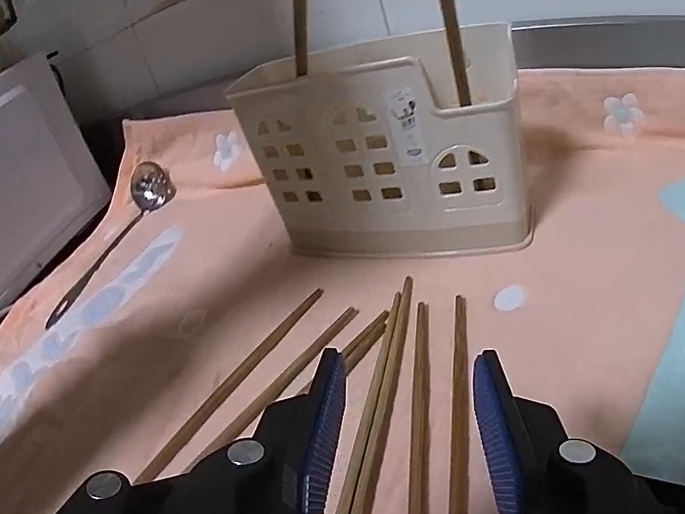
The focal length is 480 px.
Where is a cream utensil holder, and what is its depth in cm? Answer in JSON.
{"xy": [373, 162], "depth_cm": 30.5}
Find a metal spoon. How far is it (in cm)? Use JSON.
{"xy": [153, 190], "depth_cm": 53.5}
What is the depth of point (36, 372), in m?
0.336
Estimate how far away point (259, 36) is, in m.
0.467
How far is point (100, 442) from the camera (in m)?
0.257
